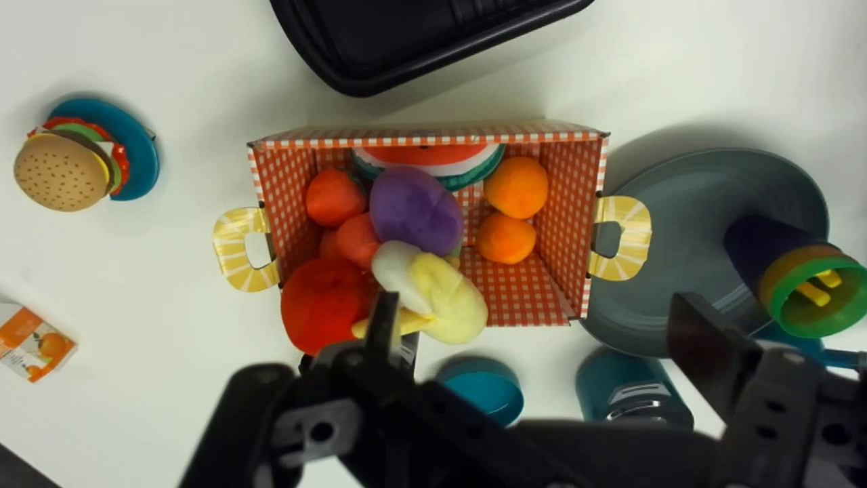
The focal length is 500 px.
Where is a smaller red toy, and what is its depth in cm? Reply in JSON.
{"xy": [334, 198], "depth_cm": 42.2}
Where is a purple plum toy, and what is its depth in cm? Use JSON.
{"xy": [416, 211], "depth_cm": 37.2}
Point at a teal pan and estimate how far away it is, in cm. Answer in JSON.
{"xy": [484, 390], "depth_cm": 62.0}
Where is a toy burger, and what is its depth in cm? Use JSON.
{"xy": [65, 169], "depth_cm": 40.2}
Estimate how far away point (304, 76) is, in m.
0.428
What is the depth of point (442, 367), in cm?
60.7
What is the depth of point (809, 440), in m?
0.084
